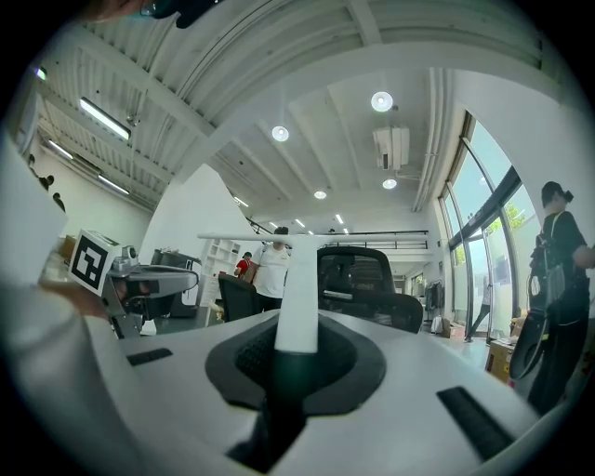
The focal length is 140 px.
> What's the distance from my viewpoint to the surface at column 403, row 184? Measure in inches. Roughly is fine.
Approx. 173 in
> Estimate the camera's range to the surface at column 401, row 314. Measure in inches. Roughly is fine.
Approx. 13 in
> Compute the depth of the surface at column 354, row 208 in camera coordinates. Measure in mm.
Approx. 5588 mm
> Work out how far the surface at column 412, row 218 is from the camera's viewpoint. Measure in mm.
Approx. 4514 mm
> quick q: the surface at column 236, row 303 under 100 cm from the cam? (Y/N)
Y
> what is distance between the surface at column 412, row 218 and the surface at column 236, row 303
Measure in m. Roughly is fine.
Approx. 6.08 m
